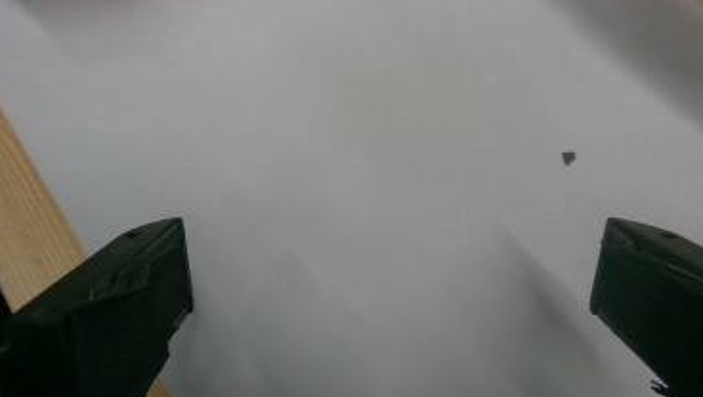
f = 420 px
Relative to point [646, 279], how far back does point [136, 199] sit in cm?
Answer: 5.1
How far does point [270, 304] lie from the point of view of this shot in cm?
Answer: 11.4
How far from the camera would you say point [211, 220] is in cm?
Answer: 12.3
how far apart point [211, 220] and point [136, 199]
Report lengths in cm.
Answer: 2.4
How far is point [340, 340] from where the picture was taken in cm?
Answer: 11.0
